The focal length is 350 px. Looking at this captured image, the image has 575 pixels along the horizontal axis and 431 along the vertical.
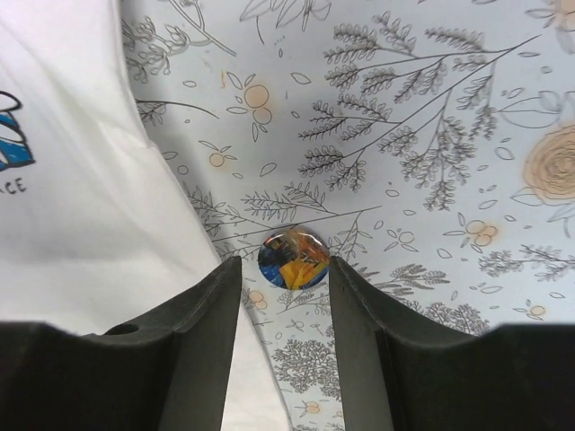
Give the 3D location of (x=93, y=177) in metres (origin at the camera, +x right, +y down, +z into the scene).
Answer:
(-0.119, -0.026, 0.214)

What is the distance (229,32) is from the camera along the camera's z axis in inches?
6.56

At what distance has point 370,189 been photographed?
192 millimetres

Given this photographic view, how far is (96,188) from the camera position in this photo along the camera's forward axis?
0.714 feet

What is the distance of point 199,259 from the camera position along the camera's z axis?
0.748 ft

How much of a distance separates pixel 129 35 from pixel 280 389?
0.262m

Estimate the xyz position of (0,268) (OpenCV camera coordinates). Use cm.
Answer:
(-21.8, 3.8, 26.5)

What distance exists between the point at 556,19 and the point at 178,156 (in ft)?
0.618

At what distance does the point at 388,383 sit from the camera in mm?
61

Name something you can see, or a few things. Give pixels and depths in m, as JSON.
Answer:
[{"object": "brooch", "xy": [293, 259], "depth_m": 0.214}, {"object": "shirt", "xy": [81, 197], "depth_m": 0.223}]

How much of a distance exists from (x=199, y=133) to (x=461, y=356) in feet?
0.580

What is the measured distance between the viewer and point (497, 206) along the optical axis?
18.5 cm

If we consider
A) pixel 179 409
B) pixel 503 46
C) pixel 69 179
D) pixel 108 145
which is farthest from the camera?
pixel 69 179

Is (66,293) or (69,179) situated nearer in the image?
(69,179)

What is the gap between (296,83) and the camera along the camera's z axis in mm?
173

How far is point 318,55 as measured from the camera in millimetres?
165

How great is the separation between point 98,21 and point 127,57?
0.031m

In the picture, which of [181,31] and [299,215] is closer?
[181,31]
